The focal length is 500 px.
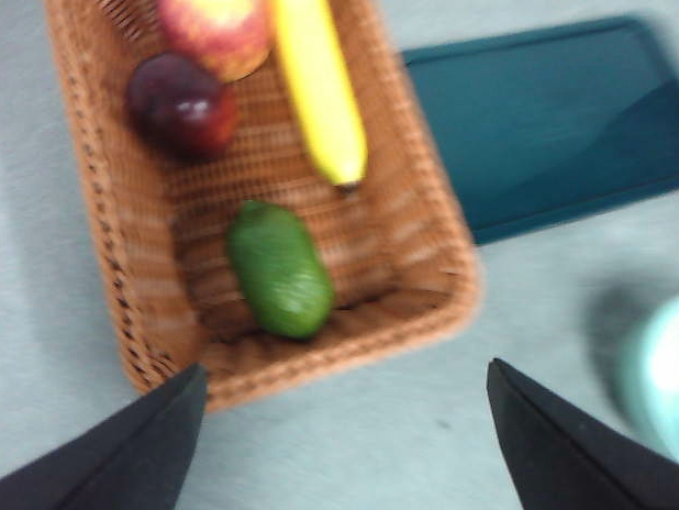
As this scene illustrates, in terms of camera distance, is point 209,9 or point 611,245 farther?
point 611,245

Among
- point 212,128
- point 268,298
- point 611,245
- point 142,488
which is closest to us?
point 142,488

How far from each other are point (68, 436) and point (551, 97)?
0.408 meters

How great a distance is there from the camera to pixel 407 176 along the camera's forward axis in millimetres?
308

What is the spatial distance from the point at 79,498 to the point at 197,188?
0.883ft

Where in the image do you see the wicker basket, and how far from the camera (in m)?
[110, 265], 0.258 m

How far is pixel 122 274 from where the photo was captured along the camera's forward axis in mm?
256

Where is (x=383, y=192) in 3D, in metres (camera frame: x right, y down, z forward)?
(0.029, -0.041, 0.328)

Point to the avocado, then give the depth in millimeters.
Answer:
(279, 269), 267 millimeters

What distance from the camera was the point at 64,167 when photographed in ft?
1.082

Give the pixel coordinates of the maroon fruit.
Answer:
(181, 104)

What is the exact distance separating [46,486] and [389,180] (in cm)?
27.2

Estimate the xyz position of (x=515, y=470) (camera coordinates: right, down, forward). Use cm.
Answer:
(3.7, 4.6, 10.6)

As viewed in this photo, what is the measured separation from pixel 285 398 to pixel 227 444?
42mm

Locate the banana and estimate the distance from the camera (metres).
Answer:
(318, 91), 0.309 metres

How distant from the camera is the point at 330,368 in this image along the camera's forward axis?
26.0cm

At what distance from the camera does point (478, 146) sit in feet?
1.218

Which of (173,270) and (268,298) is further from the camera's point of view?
(173,270)

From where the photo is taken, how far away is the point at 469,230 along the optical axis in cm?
35.3

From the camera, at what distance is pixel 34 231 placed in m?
0.317

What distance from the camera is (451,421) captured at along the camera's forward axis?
0.320 metres
